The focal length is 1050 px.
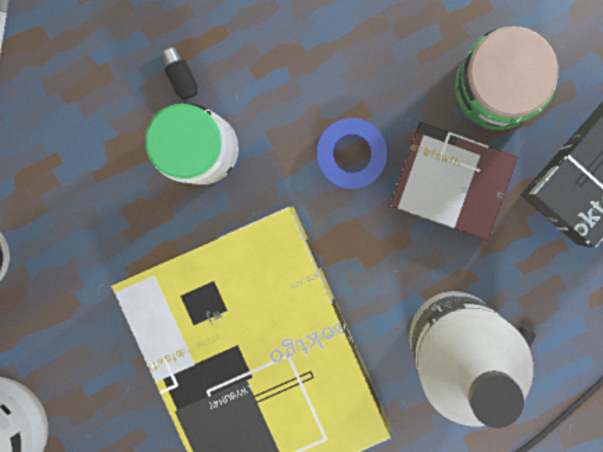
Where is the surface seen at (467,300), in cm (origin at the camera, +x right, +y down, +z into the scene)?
(12.7, 5.6, 79.4)

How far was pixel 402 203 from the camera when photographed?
2.798ft

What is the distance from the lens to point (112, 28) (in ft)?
2.929

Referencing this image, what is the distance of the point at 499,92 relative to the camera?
2.531 feet

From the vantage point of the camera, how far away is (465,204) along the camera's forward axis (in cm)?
85.0

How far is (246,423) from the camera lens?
2.727ft

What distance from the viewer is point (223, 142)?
808mm

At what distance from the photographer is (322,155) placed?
0.864m

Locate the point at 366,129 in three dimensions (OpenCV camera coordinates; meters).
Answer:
(0.053, -0.079, 0.862)

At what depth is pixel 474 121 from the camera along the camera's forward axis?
2.822 ft

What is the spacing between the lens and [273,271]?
0.828 m
